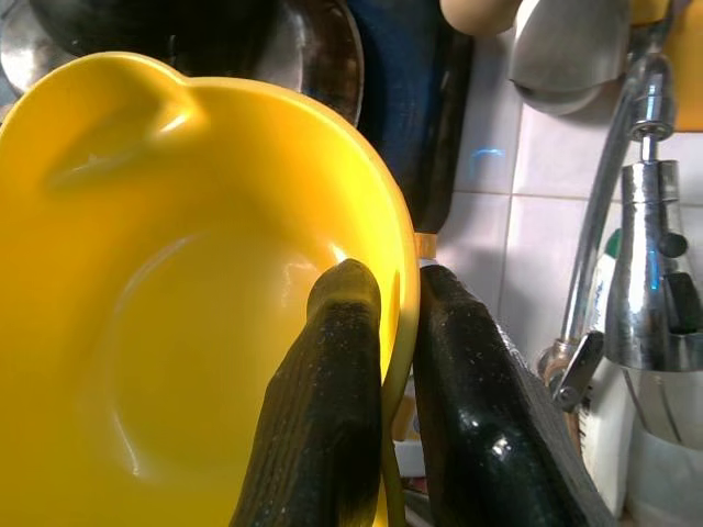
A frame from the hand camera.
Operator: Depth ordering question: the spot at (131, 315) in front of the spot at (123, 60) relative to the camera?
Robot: no
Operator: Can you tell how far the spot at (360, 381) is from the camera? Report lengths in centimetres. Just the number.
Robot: 6.1
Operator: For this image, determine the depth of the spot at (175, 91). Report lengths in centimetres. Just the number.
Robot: 12.5
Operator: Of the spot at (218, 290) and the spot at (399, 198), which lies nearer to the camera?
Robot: spot at (399, 198)
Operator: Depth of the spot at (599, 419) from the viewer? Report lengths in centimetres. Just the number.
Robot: 36.6
